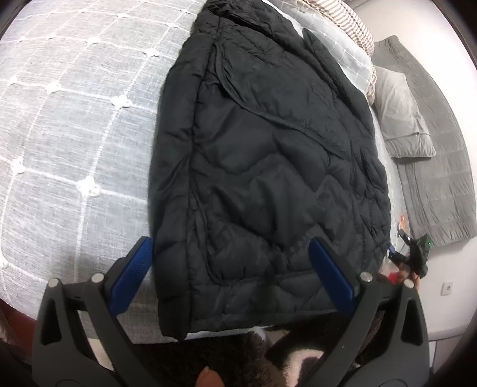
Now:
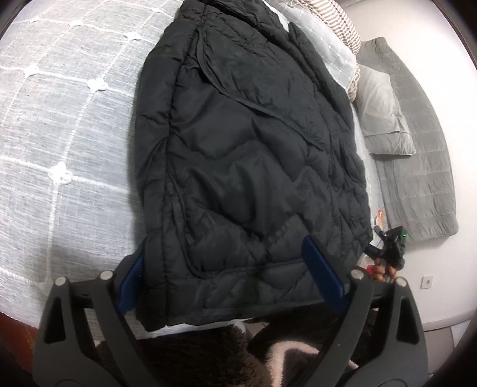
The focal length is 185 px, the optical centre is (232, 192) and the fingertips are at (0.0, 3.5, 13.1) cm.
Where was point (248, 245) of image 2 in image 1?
[269, 255]
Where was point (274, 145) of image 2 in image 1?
[294, 156]
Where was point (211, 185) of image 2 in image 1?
[232, 200]
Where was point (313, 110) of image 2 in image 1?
[333, 119]
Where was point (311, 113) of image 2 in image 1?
[331, 122]
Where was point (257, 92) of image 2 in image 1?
[277, 105]
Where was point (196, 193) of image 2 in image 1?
[217, 208]
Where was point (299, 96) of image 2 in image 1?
[318, 104]
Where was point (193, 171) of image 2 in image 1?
[214, 188]
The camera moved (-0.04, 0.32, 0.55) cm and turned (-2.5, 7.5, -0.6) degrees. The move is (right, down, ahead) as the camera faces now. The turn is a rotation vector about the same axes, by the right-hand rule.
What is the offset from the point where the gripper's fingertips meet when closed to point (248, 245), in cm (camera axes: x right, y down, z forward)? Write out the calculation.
Match in image 1: (269, 255)
Lens distortion: small
Without the rotation = (269, 255) rotated by (2.5, -7.5, 0.6) degrees = (243, 245)
Disparity in x = 243 - 248 = -5 px, too small to triangulate
Depth ≈ 12.9 cm
Right of the camera = (x - centre x) * depth / focal length = (248 - 232) * 12.9 / 185 = 1.1 cm
Down from the camera = (y - centre y) * depth / focal length = (245 - 192) * 12.9 / 185 = 3.7 cm
Offset = (right, down, depth) - fingertips = (1.1, 3.7, 12.9) - (0.0, 3.5, 13.1) = (1.1, 0.2, -0.2) cm
Would closing now pinch that exact spot? yes
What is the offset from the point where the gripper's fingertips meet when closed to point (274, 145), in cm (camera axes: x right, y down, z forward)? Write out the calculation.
Match in image 1: (294, 156)
Lens distortion: small
Without the rotation = (294, 156) rotated by (2.5, -7.5, 0.6) degrees = (269, 149)
Disparity in x = 269 - 274 = -5 px, too small to triangulate
Depth ≈ 15.2 cm
Right of the camera ≈ 3.6 cm
Down from the camera ≈ -4.1 cm
Offset = (right, down, depth) - fingertips = (3.6, -4.1, 15.2) - (0.0, 3.5, 13.1) = (3.6, -7.6, 2.1) cm
Would closing now pinch that exact spot? no
